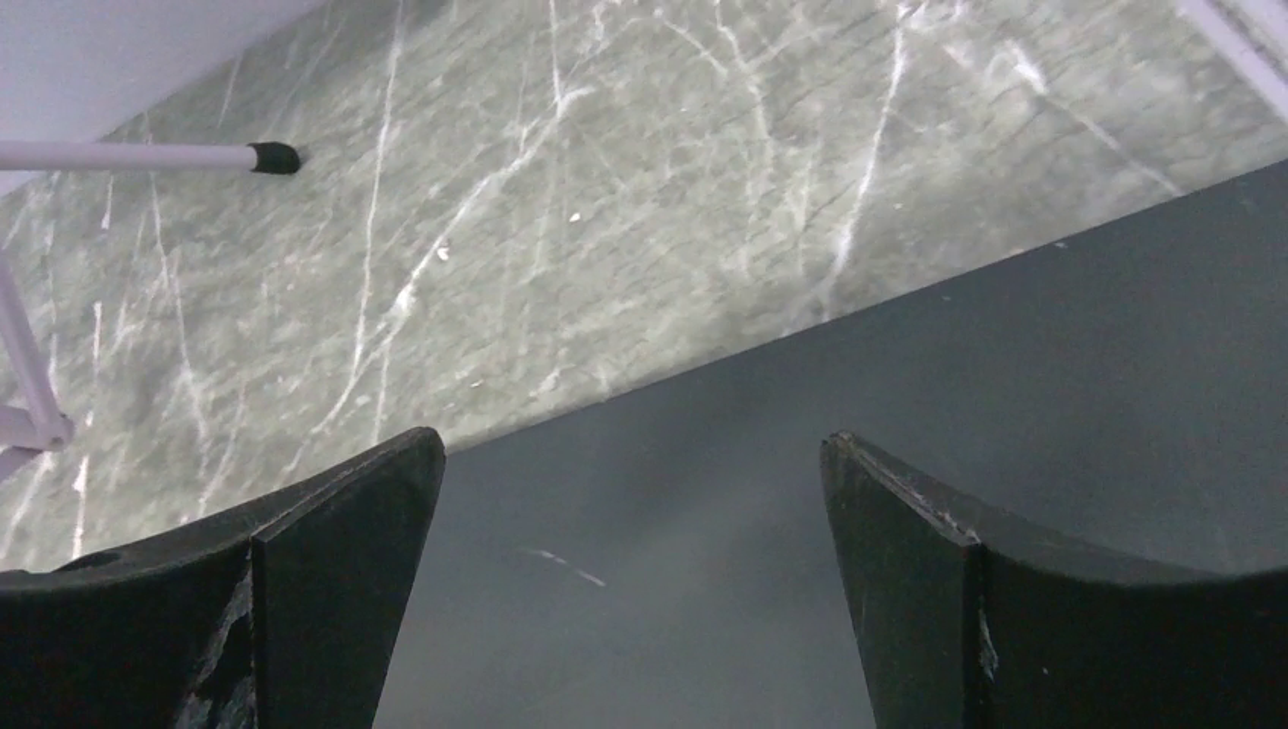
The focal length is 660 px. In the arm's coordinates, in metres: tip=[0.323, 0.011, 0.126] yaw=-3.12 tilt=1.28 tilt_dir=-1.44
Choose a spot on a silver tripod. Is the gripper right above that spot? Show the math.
Silver tripod: at (38, 432)
Spot straight below the gripper: (717, 501)
Offset right in the picture ≈ -0.358 m
Offset up in the picture ≈ 0.056 m
Picture right, in the arm's axes = (cos(yaw), sin(yaw)) = (cos(-3.12), sin(-3.12)) = (-1.000, -0.022)
Picture up, in the arm's axes = (-sin(yaw), cos(yaw)) = (0.022, -1.000)
Move = offset right * picture right + offset up * picture up = -0.358 * (-1.000, -0.022) + 0.056 * (0.022, -1.000) = (0.359, -0.048) m
Goal = tip + move = (0.323, 0.011) + (0.359, -0.048) = (0.682, -0.037) m
Length of the move = sqrt(0.359^2 + (-0.048)^2) = 0.362 m
Lined up (within 0.02 m)? 0.362 >= 0.02, so no
